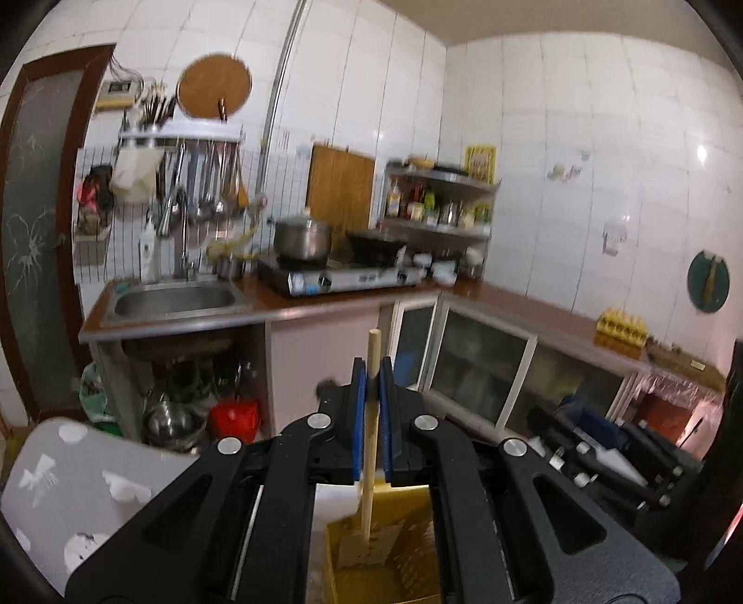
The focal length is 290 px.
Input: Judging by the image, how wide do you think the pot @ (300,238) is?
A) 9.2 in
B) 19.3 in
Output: A
